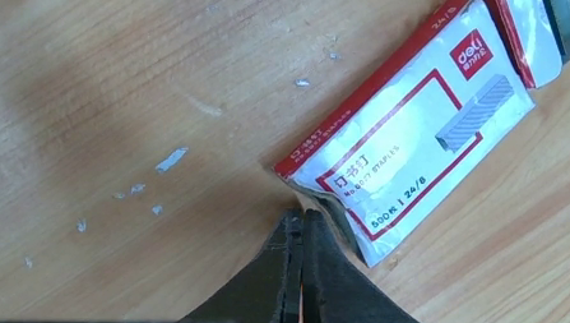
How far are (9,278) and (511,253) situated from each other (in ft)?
0.499

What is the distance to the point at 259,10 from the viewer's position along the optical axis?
13.3cm

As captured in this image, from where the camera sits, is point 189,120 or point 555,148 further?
point 555,148

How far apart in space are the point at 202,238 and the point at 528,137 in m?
0.106

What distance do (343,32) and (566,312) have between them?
143mm

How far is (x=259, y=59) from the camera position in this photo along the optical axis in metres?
0.136

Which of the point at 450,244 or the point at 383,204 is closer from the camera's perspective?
the point at 383,204

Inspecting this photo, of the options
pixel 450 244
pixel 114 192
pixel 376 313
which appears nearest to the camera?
pixel 376 313

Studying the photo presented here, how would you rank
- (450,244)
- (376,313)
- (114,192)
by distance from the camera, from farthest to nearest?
1. (450,244)
2. (114,192)
3. (376,313)

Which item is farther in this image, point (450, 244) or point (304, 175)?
point (450, 244)

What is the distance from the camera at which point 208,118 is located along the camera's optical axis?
0.137 m

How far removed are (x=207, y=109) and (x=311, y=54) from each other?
0.030m

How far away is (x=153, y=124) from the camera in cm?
13.3

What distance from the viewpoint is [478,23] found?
5.54 inches

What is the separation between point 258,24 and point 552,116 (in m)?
0.102

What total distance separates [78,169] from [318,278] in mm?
66

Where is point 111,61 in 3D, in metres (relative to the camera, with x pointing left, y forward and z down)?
(0.039, 0.125, -0.022)

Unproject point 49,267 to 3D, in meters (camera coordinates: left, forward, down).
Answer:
(0.057, 0.135, 0.026)

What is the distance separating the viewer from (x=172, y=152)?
0.136 meters

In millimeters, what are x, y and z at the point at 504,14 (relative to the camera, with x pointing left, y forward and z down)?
(-58, 142, -39)

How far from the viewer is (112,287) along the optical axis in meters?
0.142

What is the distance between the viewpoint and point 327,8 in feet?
0.453

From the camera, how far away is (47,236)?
0.133 m
